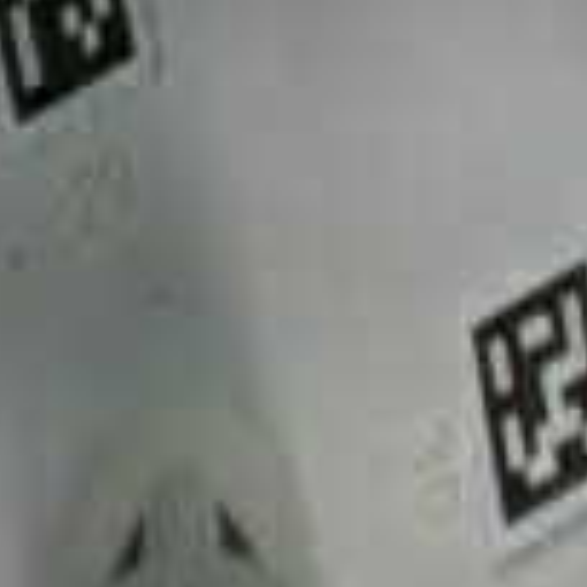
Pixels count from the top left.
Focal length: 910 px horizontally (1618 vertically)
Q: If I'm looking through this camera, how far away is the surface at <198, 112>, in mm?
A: 145
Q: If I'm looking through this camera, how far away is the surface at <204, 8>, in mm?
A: 144
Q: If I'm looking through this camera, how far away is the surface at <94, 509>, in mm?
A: 137
